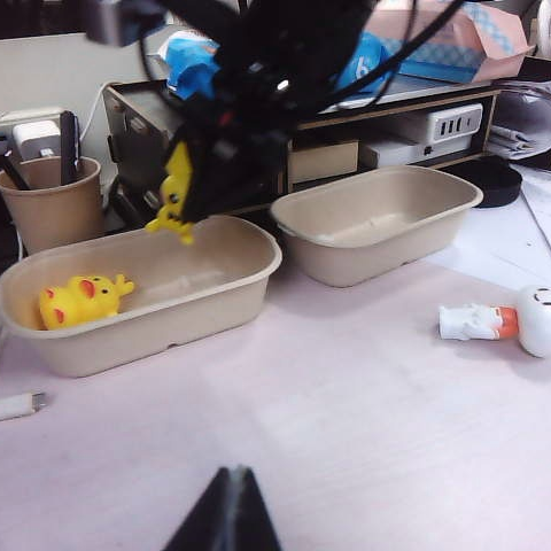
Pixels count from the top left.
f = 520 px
My fingers vs the yellow duck-like doll at 91,297: how far apart, left to right?
Left: 12.7 cm.
Report the distance the yellow duck-like doll at 91,297 lies ahead of the fingertips along the gripper's heading.
23.8 cm.
